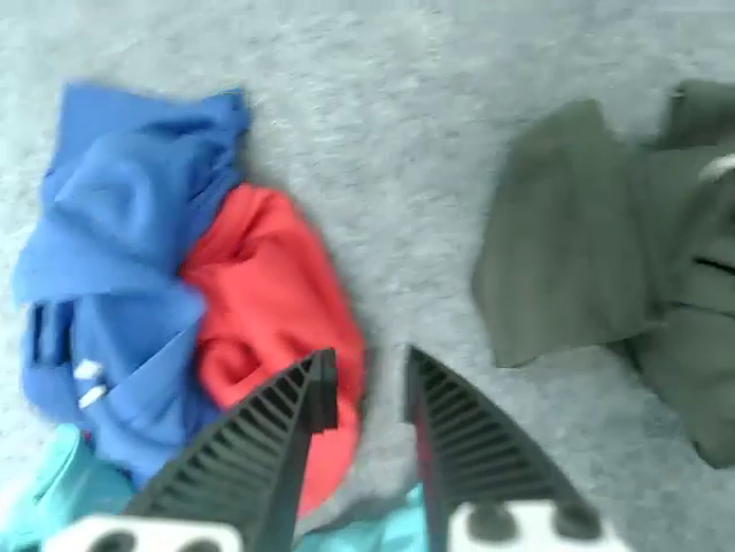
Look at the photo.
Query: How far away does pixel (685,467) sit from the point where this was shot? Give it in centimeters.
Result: 25.1 centimeters, roughly.
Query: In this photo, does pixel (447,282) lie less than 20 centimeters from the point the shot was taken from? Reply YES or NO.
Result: NO.
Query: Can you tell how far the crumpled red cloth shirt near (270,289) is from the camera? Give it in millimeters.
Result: Around 221 millimeters.
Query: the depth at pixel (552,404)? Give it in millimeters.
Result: 258 millimeters from the camera.
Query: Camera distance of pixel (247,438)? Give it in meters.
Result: Pixel (247,438) sits about 0.097 meters away.
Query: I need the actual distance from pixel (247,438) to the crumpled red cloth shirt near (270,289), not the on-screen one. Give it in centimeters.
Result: 12.7 centimeters
